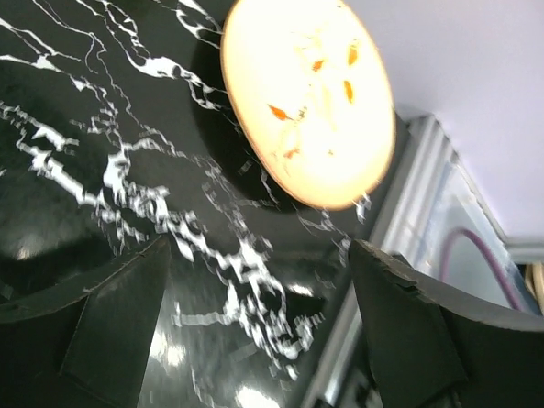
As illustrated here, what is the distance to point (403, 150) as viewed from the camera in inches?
18.12

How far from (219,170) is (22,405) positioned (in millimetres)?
213

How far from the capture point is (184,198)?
0.247 metres

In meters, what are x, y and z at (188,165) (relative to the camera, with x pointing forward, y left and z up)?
(0.251, 0.059, 0.027)

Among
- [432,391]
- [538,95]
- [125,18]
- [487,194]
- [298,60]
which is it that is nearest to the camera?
[432,391]

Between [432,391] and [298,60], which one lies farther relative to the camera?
[298,60]

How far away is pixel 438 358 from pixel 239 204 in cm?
21.0

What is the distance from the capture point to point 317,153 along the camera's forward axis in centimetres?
32.1

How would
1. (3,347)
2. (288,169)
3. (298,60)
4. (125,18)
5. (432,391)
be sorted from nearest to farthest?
(3,347), (432,391), (125,18), (288,169), (298,60)

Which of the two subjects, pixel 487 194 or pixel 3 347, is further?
pixel 487 194

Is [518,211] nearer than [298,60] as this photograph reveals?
No

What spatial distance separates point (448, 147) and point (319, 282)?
316mm

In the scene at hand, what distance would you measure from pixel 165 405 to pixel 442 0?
17.78 inches

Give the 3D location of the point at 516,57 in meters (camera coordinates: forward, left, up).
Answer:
(0.394, -0.267, 0.161)

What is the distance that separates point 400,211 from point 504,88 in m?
0.194

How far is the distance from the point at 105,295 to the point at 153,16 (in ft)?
0.736

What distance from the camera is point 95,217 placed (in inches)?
8.25

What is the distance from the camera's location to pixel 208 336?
24.7 centimetres

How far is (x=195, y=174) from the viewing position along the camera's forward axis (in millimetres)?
254

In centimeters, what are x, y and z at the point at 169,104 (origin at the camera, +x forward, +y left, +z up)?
(24.7, 7.2, 7.0)

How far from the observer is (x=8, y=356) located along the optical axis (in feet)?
0.181

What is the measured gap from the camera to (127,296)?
103mm

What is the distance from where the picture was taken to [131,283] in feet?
0.348
